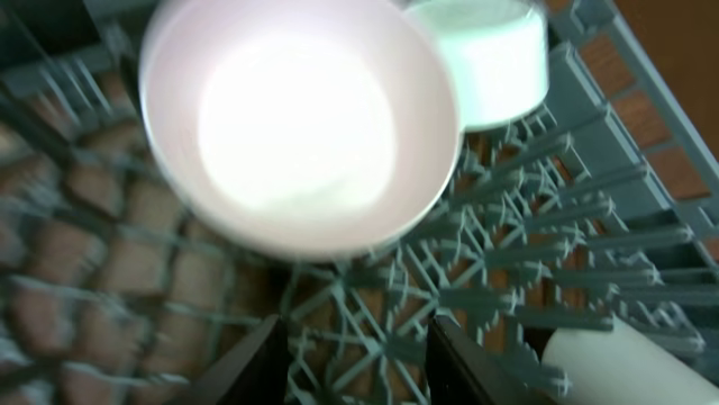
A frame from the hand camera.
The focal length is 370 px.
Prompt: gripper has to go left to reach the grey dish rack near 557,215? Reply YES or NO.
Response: NO

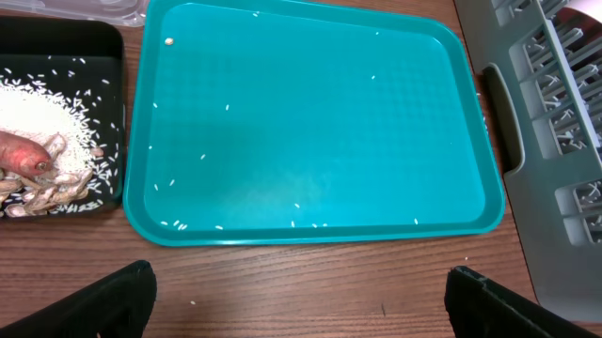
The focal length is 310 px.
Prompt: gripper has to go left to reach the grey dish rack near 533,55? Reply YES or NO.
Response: NO

